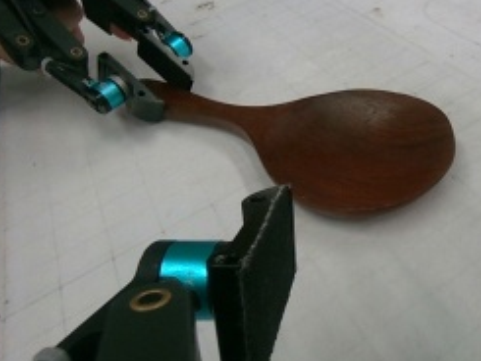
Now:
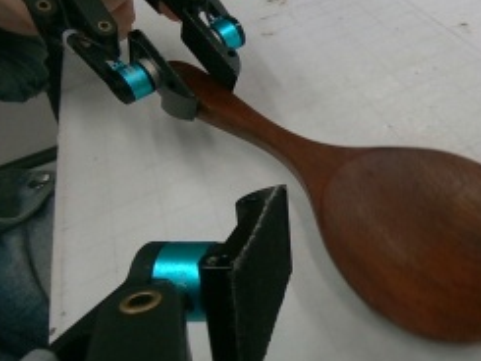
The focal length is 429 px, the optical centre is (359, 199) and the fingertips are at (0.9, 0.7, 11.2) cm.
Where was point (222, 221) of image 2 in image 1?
[157, 202]
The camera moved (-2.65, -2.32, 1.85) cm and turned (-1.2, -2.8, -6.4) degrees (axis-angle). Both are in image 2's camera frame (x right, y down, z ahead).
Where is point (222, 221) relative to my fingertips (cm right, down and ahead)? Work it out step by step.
In image 1: (157, 202)
Lens distortion: small
Corrected for the turn = (157, 202) rotated by (1.2, 2.8, 6.4) degrees = (183, 172)
Disparity in y = 172 - 221 = -49 px
Pixels from centre = 172 - 199 = -27 px
Depth = (focal length × move down - pixels from centre × move ahead) / disparity = (429 × (-2.32) - (-27) × 1.85) / (-49) = (-995.28 - (-49.95)) / (-49) = -945.33 / (-49) = 19.3 cm
Right of the camera = (x - centre x) × depth / focal length = (222 - 359) × 19.3 / 429 = -6.2 cm
Down from the camera = (y - centre y) × depth / focal length = (221 - 199) × 19.3 / 429 = 1.0 cm
Offset = (right, down, depth) - fingertips = (-6.2, 1.0, 19.3) - (0.9, 0.7, 11.2) = (-7.1, 0.3, 8.1) cm
Between the fingers? no
